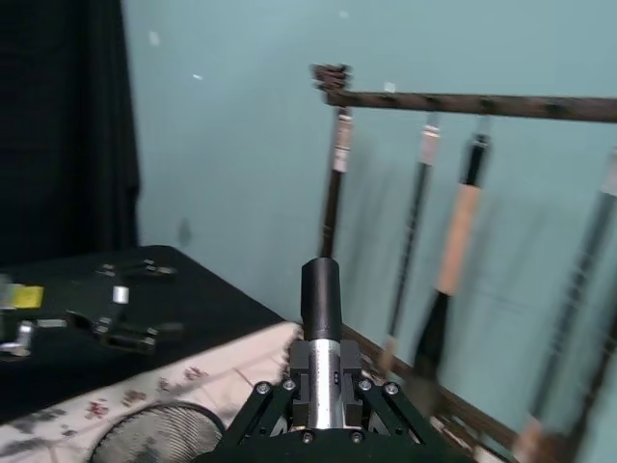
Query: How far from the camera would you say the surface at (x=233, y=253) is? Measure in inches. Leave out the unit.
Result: 28.1
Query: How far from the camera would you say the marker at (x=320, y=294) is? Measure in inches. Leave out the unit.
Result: 6.6
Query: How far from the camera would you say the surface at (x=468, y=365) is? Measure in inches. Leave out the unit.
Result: 16.4
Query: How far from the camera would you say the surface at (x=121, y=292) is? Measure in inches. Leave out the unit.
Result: 14.5
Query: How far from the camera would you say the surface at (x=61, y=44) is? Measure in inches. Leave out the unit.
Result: 31.7
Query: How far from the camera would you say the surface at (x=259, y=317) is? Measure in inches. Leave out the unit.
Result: 24.0
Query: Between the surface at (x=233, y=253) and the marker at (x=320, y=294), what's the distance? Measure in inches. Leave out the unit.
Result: 22.2
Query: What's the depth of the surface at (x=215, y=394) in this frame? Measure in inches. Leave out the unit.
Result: 17.1
